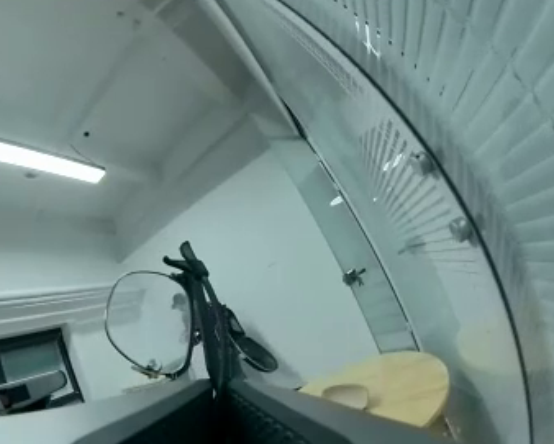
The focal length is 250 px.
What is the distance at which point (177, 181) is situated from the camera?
297.8 centimetres

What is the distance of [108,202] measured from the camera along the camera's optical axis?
3084 millimetres

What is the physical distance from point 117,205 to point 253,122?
235.1cm

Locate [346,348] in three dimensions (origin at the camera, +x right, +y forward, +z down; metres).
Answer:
(0.693, 2.157, 1.151)

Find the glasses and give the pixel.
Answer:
(153, 320)

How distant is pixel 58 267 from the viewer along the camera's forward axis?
2270 millimetres

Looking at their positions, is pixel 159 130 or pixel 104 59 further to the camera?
pixel 159 130

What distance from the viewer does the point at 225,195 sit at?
8.958 ft

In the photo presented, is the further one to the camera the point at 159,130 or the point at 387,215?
the point at 159,130

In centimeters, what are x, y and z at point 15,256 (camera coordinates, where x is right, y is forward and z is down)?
(-294.3, 183.7, 28.5)

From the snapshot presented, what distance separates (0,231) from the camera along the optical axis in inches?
69.96

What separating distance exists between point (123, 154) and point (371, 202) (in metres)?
2.81

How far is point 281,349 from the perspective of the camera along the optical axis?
2.32 m

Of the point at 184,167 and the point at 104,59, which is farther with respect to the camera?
the point at 184,167

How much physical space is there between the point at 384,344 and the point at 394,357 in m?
0.70

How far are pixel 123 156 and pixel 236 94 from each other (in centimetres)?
155.9

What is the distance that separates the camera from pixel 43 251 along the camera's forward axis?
217.9cm

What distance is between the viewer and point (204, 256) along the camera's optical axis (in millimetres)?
2715
